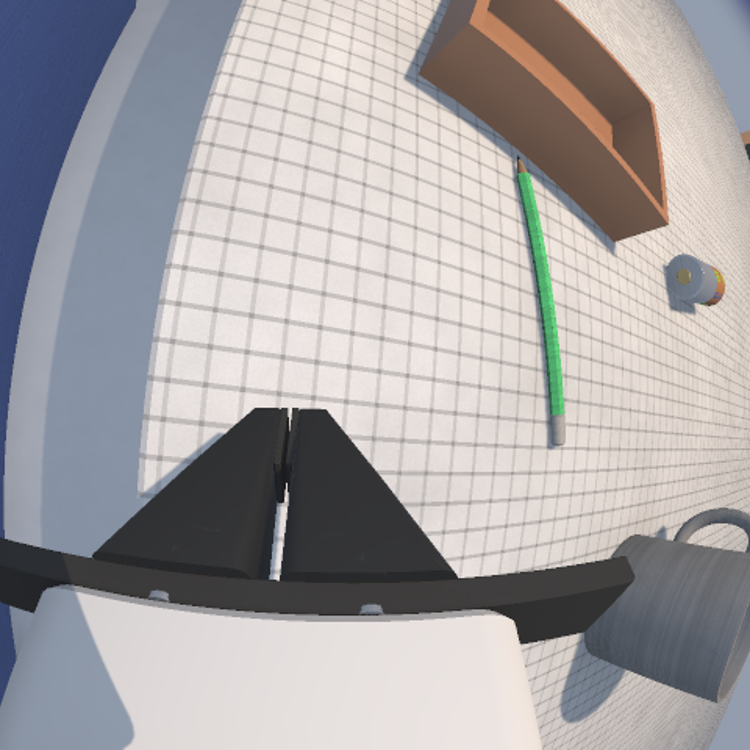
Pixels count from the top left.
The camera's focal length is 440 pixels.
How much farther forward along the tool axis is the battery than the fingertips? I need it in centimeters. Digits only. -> 13.9
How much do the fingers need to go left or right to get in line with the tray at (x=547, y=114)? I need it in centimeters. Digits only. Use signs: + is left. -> -11.0
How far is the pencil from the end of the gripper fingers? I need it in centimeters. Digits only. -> 13.3
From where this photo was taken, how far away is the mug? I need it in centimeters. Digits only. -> 14.2
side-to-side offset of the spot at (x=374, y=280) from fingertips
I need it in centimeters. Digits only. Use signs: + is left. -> -2.5
